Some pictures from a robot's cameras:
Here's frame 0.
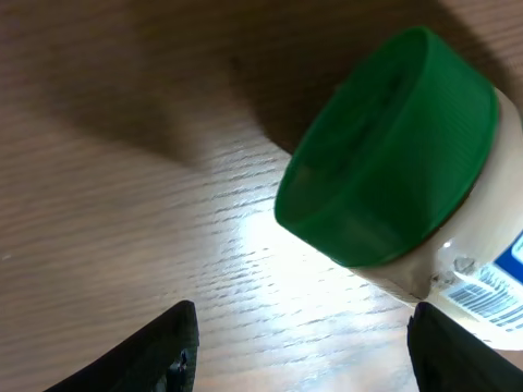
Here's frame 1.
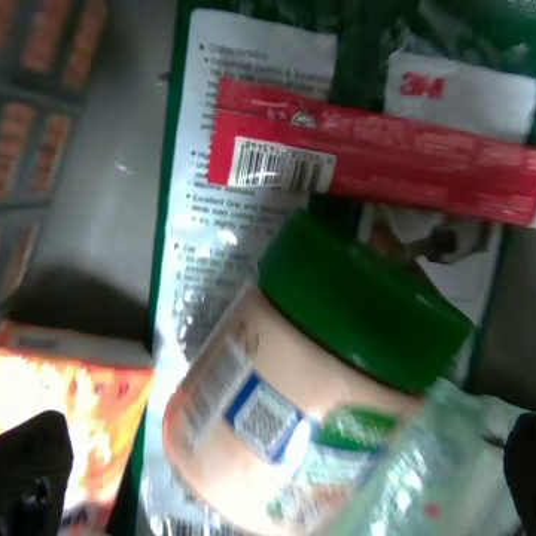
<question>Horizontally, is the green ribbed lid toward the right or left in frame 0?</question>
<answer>Right</answer>
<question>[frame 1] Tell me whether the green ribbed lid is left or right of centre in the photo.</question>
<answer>Right</answer>
